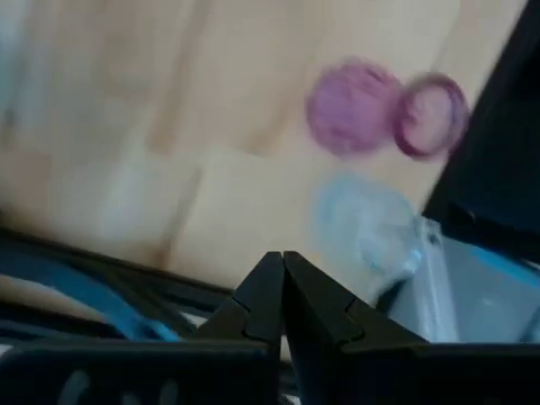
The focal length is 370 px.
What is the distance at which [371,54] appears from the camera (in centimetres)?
27.4

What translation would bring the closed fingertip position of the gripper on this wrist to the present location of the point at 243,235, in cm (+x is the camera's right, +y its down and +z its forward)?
(-2.6, 0.6, 17.9)

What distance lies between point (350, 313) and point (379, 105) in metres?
0.249

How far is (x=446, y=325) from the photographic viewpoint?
27.1cm

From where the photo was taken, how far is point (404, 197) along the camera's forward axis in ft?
1.044

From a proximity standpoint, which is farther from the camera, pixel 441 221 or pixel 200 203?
pixel 441 221

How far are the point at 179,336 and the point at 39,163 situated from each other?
0.481 feet

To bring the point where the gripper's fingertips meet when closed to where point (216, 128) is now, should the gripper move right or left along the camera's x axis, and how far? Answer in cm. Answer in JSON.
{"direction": "left", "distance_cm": 4.3}

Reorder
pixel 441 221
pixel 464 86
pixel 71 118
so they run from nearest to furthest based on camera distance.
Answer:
pixel 71 118 < pixel 464 86 < pixel 441 221

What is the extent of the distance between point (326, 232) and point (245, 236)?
69 millimetres

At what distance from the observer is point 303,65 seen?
0.262m

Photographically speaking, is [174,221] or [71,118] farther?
[174,221]

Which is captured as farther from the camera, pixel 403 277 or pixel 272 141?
pixel 403 277

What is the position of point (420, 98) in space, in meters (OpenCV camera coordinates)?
(0.119, -0.083, 0.295)

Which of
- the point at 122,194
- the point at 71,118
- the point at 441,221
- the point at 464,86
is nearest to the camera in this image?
the point at 71,118

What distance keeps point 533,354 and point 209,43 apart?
9.72 inches

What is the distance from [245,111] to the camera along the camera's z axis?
0.261 m

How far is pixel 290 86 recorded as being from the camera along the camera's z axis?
264mm

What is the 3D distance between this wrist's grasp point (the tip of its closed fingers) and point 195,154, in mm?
170

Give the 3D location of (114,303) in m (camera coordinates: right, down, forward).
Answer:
(-0.099, 0.064, 0.224)

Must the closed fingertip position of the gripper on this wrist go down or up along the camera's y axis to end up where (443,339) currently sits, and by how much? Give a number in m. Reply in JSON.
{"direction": "down", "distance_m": 0.078}

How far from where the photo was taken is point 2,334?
0.235 m

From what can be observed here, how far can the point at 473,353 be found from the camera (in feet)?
0.118

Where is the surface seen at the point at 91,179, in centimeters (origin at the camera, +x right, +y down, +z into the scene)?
(-12.3, -1.6, 24.5)

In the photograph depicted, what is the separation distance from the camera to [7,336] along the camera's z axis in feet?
0.775

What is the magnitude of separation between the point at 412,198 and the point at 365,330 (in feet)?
0.921

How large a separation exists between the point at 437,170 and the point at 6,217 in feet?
1.098
